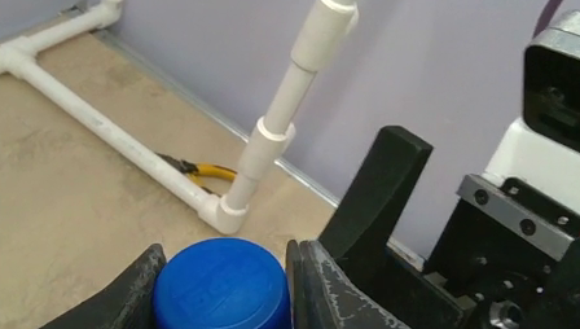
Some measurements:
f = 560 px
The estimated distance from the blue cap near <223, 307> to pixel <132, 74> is 731 millimetres.
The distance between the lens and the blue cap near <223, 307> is 115 millimetres.
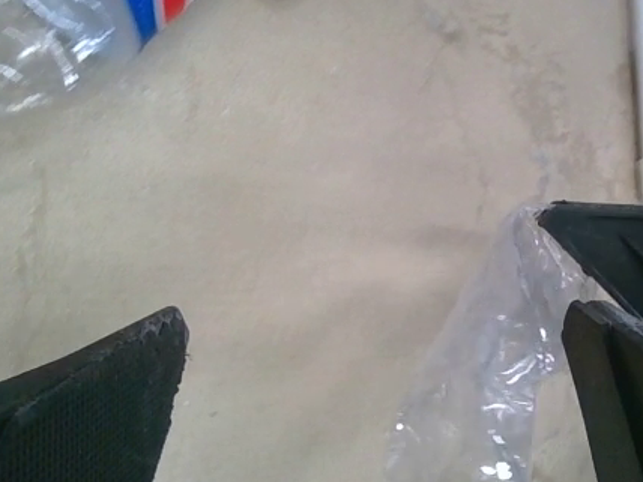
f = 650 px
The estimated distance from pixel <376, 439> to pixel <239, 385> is 96 millimetres.
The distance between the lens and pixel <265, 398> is 313 millimetres.
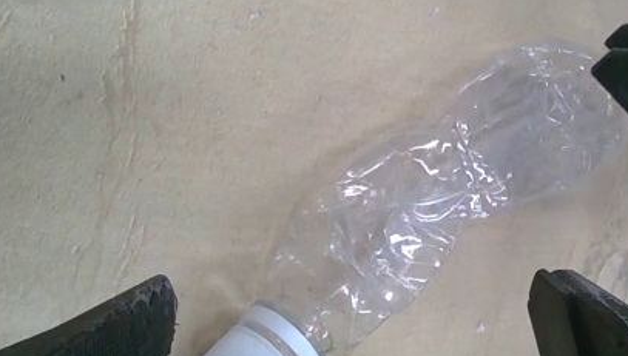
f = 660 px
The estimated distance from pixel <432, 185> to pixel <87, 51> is 155 millimetres.
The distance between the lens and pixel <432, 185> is 290 millimetres.
